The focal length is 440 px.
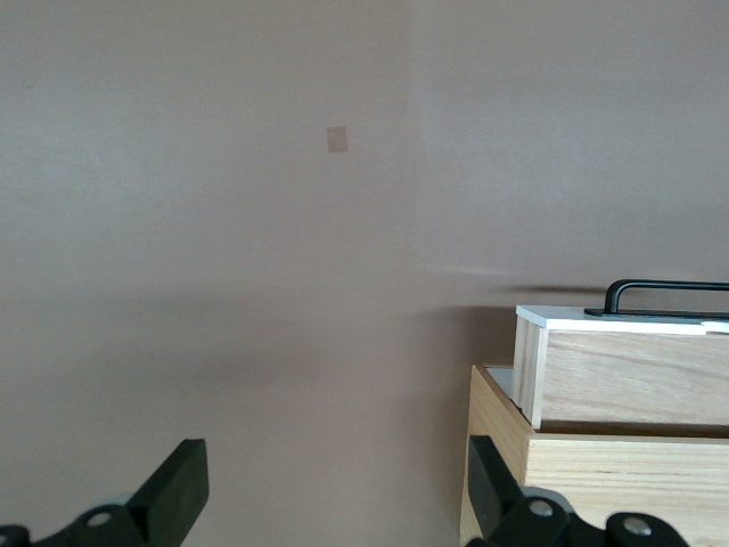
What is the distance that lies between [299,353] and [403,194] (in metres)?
0.242

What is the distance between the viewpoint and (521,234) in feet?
1.812

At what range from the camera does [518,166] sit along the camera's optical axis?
54.1cm

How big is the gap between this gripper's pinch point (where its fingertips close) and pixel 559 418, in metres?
0.329

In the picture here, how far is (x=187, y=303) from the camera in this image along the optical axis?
559 millimetres

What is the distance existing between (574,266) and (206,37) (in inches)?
20.78

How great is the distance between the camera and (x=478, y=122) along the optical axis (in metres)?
0.532

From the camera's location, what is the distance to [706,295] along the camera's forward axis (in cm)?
56.6

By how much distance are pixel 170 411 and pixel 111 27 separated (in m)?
0.476

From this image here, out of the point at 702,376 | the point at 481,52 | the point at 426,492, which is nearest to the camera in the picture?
the point at 702,376

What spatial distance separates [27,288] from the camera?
1.817ft

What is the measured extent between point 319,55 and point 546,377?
1.424 feet

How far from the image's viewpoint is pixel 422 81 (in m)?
0.525

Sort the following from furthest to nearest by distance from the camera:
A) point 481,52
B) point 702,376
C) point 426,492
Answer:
point 426,492 > point 481,52 > point 702,376

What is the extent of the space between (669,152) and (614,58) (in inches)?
5.23

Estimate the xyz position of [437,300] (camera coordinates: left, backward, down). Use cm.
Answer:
(-8.9, -56.3, 2.8)

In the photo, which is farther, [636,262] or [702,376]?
[636,262]

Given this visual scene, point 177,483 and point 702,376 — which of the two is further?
point 702,376

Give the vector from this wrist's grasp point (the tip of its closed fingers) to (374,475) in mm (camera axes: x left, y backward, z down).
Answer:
(-18, -430, 204)

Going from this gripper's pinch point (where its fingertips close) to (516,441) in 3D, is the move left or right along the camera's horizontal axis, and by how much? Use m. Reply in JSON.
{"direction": "right", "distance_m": 0.147}

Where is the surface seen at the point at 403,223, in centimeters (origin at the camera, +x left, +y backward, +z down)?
(-4.4, -54.8, -6.8)

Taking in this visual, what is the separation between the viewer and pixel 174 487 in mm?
125

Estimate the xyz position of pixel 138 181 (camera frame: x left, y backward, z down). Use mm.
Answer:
(281, -537, -118)

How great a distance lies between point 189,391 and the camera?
57.5 cm

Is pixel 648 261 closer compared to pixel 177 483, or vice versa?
pixel 177 483

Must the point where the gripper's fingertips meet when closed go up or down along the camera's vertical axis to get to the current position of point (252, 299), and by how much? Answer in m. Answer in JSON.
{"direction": "up", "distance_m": 0.036}

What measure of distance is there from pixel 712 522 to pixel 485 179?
40.1 cm
